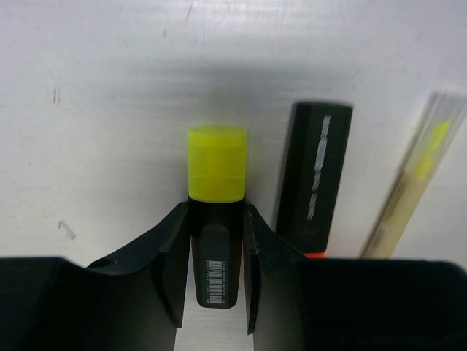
Please work out how wide the yellow cap is. Use cm. Leave out the unit.
2.5
How far does the camera sit from the thin beige stick, in cm? Leave out the unit.
14.1
